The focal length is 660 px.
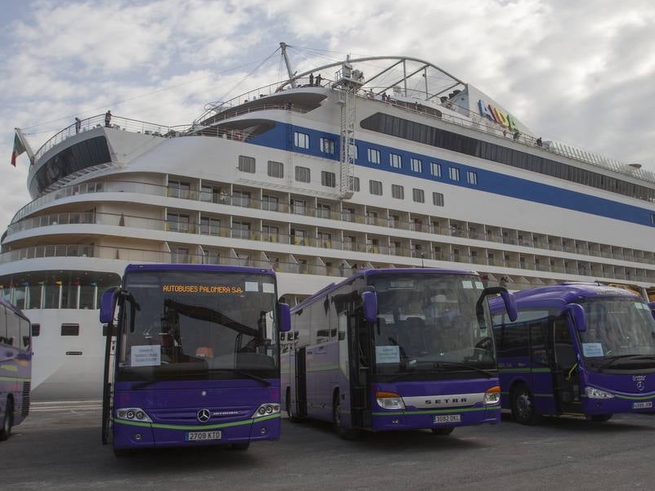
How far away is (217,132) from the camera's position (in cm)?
3123

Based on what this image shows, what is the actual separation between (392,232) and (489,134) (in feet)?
38.7

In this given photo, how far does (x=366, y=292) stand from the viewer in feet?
31.2

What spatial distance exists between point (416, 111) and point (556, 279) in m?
14.5

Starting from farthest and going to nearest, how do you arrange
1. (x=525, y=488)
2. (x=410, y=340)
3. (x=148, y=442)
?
(x=410, y=340)
(x=148, y=442)
(x=525, y=488)

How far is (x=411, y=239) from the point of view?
3609 cm

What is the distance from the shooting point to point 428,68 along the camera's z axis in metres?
42.3

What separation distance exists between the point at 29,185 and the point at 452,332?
1288 inches

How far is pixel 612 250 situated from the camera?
159 ft

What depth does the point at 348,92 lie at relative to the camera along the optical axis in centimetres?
3401

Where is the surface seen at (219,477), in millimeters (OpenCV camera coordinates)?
(-1274, 2749, 7978)

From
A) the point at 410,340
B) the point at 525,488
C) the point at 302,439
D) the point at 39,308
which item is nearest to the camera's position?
the point at 525,488

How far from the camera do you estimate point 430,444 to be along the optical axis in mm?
10758

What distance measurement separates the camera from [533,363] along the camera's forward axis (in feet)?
43.1

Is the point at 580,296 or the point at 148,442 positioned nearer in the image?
the point at 148,442

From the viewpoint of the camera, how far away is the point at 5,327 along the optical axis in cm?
1304

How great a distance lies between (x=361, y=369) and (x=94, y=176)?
842 inches

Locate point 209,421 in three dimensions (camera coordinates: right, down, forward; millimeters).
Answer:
(-1463, 2199, 8380)

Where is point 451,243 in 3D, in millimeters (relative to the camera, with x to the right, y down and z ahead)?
(7088, -110, 37311)

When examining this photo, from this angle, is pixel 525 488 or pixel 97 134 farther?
pixel 97 134

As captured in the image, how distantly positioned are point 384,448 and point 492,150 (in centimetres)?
3428

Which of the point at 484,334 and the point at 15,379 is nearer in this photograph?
the point at 484,334

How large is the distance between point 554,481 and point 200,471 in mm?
4320
